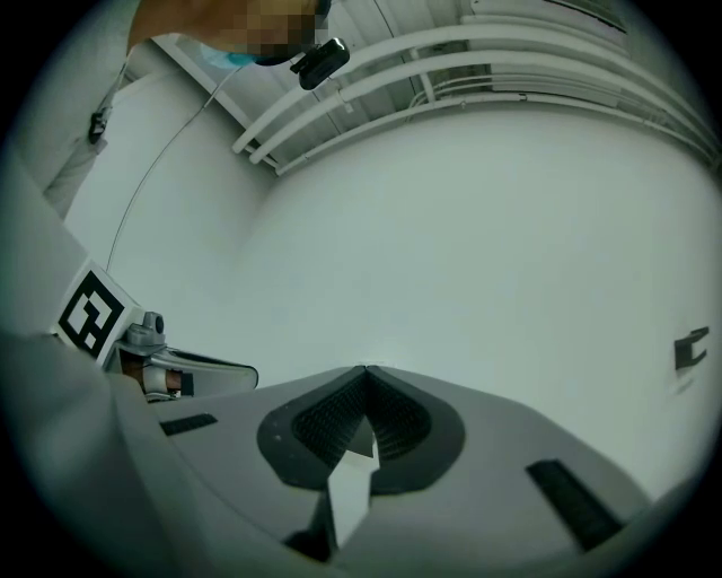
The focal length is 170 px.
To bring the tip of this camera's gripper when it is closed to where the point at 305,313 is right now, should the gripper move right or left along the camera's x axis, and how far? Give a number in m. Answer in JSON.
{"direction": "left", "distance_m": 0.201}

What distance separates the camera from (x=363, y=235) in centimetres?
61.7

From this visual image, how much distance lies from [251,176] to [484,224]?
1.671m

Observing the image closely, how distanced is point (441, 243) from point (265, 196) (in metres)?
1.505

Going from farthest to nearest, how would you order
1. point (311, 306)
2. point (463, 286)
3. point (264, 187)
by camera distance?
point (264, 187) → point (311, 306) → point (463, 286)

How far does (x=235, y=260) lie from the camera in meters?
1.043

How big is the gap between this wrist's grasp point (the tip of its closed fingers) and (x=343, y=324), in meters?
0.418

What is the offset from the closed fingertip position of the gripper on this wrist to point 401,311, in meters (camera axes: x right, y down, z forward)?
(0.112, 0.018, 0.348)

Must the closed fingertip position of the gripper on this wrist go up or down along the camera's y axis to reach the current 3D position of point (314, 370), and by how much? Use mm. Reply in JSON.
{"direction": "down", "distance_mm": 222}

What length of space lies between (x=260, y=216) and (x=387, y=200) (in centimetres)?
105.2

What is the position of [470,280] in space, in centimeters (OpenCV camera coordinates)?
(28.2, -1.1, 40.1)

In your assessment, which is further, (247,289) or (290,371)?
(247,289)

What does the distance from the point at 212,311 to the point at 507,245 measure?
145.5 cm

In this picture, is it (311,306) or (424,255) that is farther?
(311,306)

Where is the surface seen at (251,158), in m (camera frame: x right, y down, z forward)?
(-0.904, -1.024, 1.051)

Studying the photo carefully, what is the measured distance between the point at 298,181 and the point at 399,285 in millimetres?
1131

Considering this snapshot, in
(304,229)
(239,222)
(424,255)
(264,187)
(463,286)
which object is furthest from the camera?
(264,187)

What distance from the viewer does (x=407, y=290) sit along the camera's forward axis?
467 mm

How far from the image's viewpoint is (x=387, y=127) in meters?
0.917

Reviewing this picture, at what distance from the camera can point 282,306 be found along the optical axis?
2.176 ft

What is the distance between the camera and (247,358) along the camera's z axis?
0.647 metres

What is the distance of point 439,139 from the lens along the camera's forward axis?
0.661 metres

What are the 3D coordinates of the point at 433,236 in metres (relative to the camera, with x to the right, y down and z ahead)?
(0.219, -0.148, 0.492)

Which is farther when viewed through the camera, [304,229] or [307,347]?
[304,229]

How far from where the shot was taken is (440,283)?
1.424 feet

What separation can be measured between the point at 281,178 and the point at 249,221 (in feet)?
1.621

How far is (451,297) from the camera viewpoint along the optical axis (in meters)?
0.409
